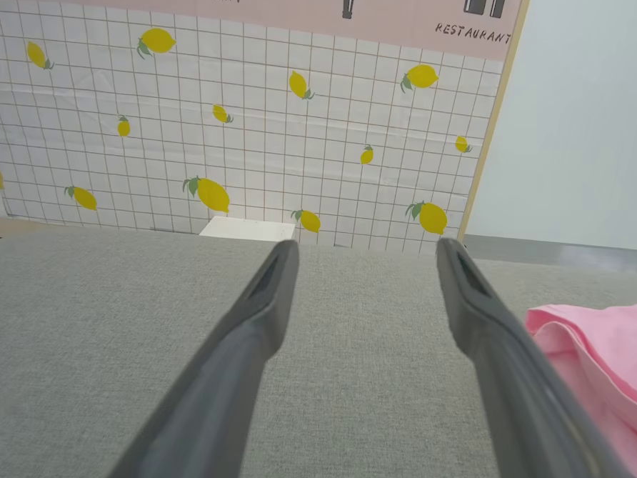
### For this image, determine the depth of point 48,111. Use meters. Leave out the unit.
0.862

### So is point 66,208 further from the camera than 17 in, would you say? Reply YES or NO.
YES

